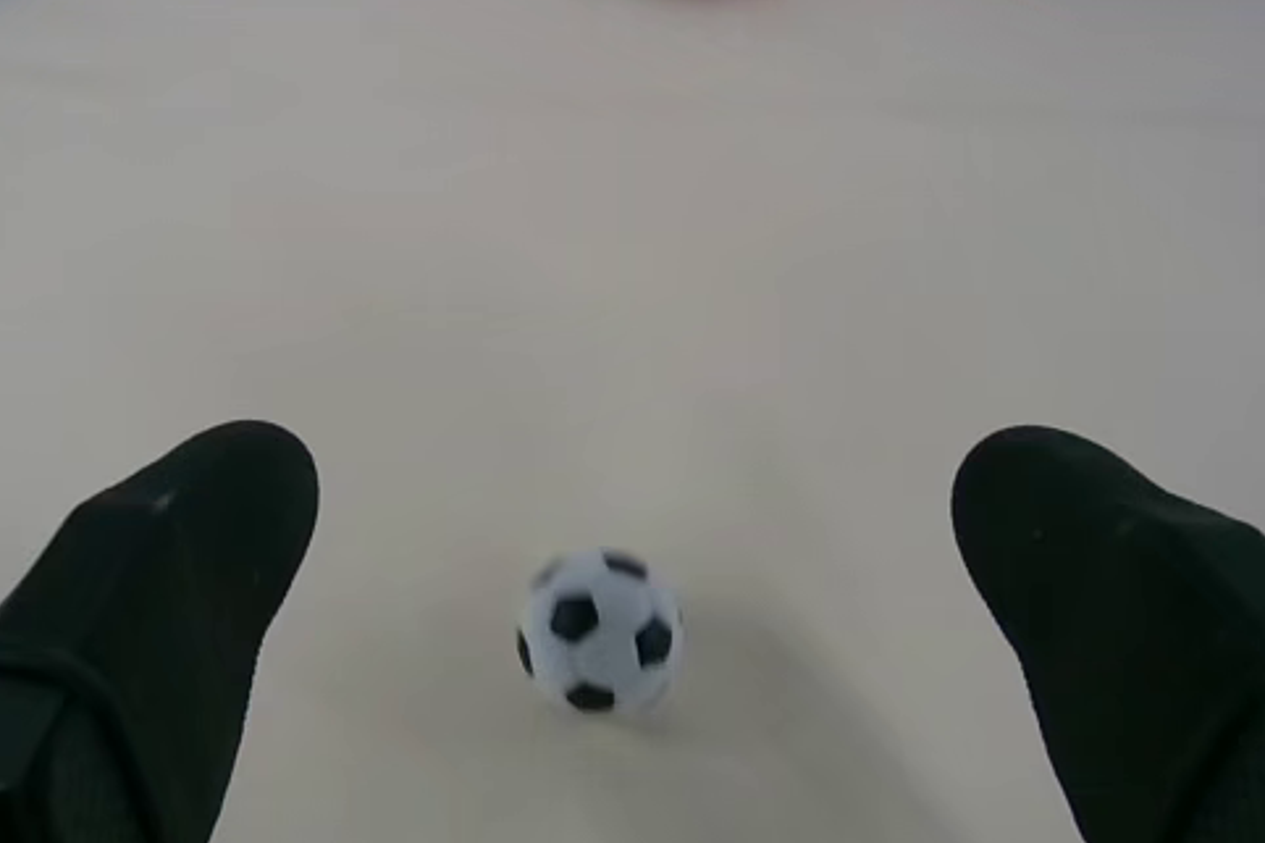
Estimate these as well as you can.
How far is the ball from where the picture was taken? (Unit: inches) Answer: 5.8
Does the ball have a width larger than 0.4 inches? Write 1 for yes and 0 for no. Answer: 1
